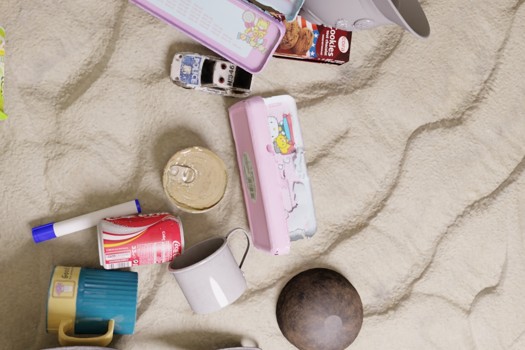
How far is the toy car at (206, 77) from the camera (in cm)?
61.5
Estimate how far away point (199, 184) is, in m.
0.597
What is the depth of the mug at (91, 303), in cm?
58.1
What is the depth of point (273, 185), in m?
0.573
